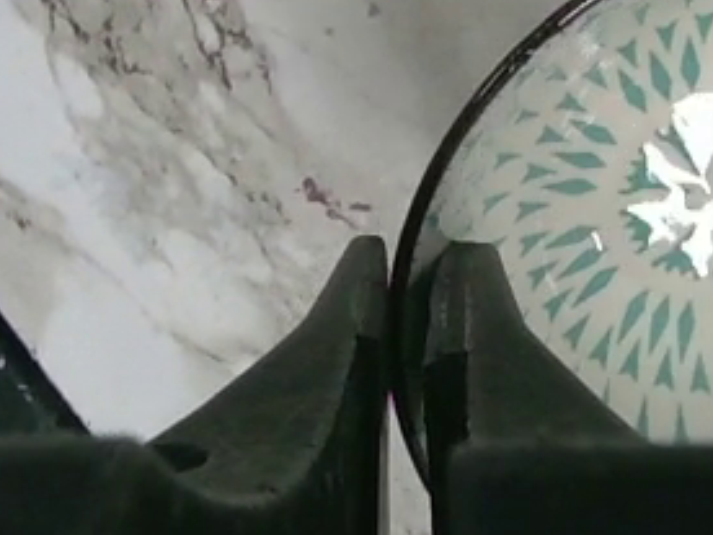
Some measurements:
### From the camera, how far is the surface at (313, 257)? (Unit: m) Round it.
0.21 m.

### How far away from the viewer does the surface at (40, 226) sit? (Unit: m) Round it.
0.21 m.

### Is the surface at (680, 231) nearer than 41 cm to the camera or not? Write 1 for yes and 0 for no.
1

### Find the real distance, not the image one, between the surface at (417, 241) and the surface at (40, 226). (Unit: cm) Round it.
11 cm.

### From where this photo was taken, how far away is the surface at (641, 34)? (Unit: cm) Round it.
16 cm.

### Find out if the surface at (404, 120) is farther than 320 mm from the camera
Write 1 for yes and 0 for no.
0

